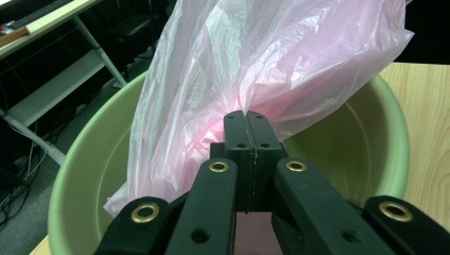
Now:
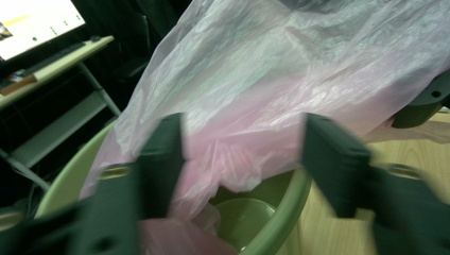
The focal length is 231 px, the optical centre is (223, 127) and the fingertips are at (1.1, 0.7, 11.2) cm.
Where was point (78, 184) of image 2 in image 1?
[95, 150]
